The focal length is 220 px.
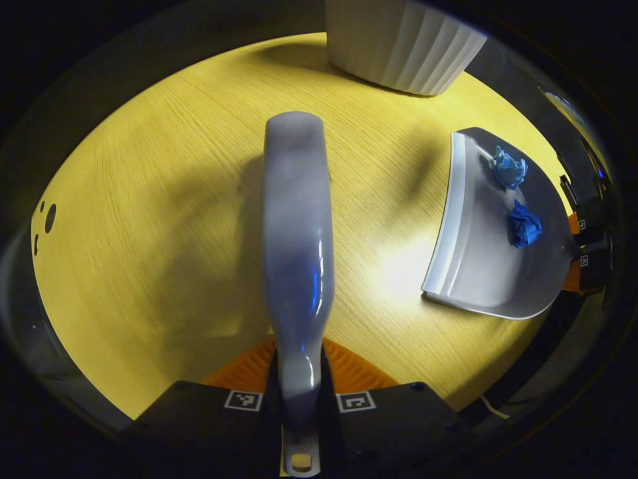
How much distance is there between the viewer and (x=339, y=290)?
151 mm

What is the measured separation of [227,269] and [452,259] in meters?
0.190

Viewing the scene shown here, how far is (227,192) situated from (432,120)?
0.246m

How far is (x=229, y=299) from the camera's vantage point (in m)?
0.139

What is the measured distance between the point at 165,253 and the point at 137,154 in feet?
0.420

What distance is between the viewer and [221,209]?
5.75 inches

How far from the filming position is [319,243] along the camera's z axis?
0.322 ft

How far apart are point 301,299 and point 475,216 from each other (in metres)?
0.202

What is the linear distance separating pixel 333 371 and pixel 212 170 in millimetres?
179

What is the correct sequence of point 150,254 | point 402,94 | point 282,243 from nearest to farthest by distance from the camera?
point 282,243 < point 150,254 < point 402,94

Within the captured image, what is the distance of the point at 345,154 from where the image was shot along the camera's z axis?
16.6 centimetres

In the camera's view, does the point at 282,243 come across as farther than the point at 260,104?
No

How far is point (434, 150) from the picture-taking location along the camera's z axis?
183 mm

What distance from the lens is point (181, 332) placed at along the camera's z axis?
0.424 ft

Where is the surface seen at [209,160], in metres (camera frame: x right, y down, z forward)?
(-0.090, -0.076, 0.150)

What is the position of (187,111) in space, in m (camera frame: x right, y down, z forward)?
(-0.135, -0.156, 0.153)

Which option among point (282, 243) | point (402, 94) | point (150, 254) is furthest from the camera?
point (402, 94)

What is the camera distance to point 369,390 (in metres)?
0.065

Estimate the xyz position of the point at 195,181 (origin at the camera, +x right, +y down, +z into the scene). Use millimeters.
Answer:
(-99, -54, 146)

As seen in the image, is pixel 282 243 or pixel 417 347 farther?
pixel 417 347

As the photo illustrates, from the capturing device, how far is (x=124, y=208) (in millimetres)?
133

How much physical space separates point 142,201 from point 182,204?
47mm

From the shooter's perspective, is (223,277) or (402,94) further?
(402,94)
